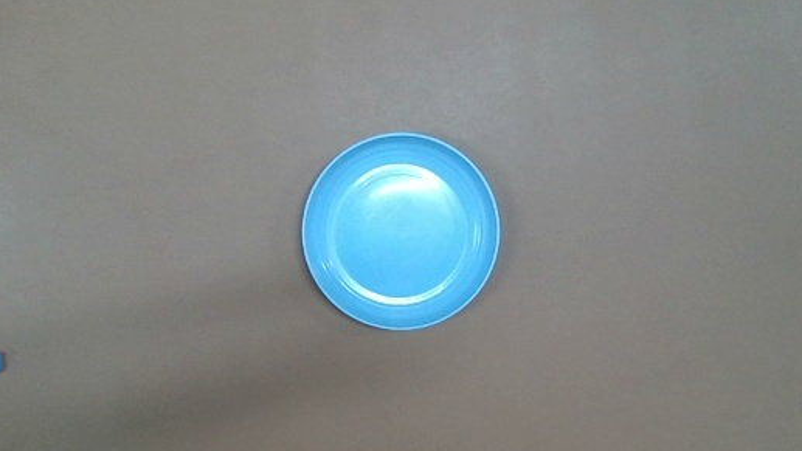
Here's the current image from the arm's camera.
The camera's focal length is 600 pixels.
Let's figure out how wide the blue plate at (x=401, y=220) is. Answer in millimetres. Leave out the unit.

195

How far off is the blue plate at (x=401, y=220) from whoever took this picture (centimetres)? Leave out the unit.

61.2

